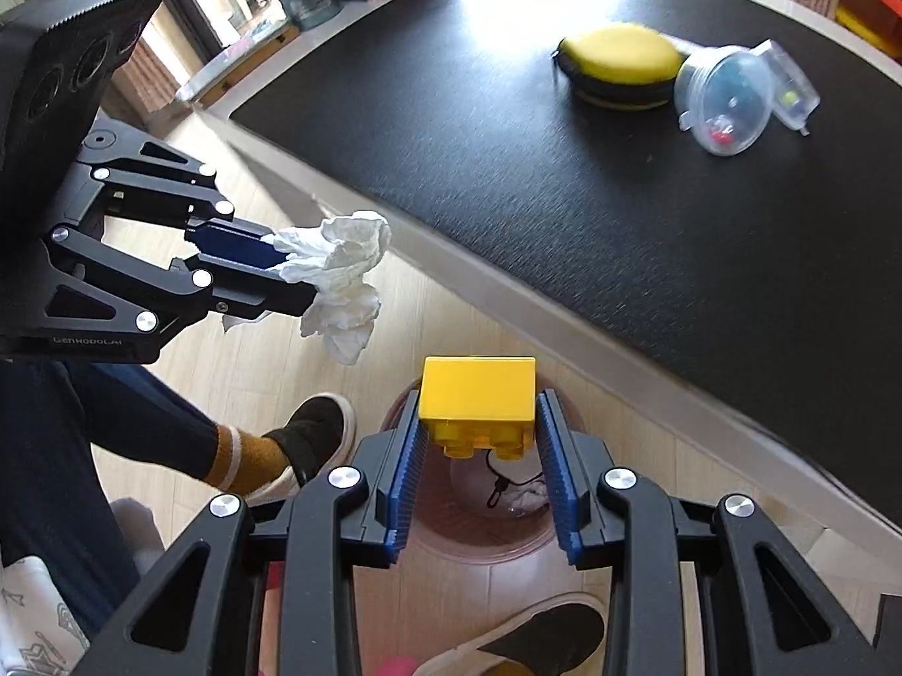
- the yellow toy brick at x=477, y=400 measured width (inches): 1.2
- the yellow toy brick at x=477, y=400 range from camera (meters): 0.107
